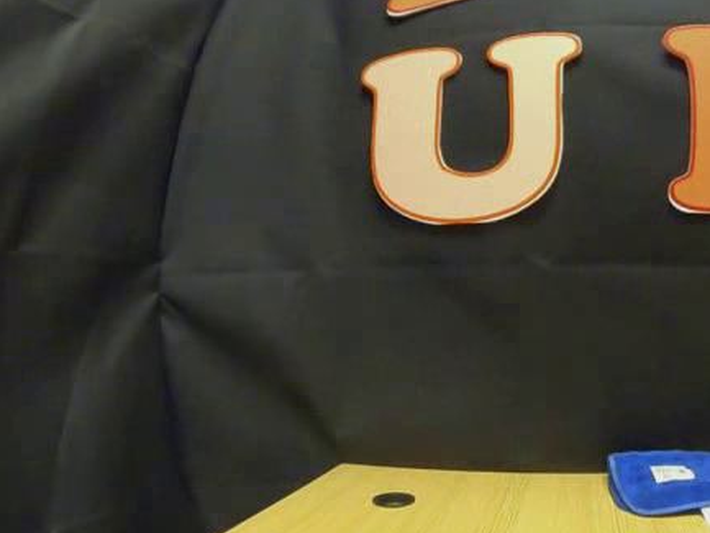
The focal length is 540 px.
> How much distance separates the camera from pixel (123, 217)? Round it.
Roughly 70 cm.
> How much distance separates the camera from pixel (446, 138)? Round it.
Roughly 68 cm.
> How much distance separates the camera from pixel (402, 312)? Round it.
Roughly 70 cm.
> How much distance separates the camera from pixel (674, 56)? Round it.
Roughly 55 cm.
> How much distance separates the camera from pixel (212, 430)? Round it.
Roughly 75 cm.
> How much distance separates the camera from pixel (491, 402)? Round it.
Roughly 65 cm.
